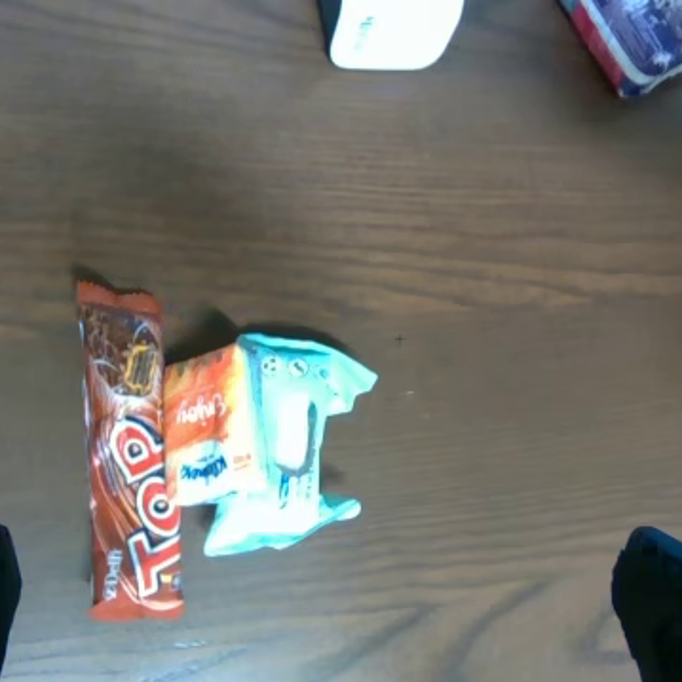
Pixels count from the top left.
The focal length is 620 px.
What is the longest measurement of the small orange packet at pixel (x=208, y=399)? Use a full sentence. The longest visible dimension of the small orange packet at pixel (x=208, y=399) is 71 mm.
How far away from the viewer does the small orange packet at pixel (x=208, y=399) sit? Use a full sentence. In camera coordinates, the small orange packet at pixel (x=208, y=399) has a depth of 312 mm.
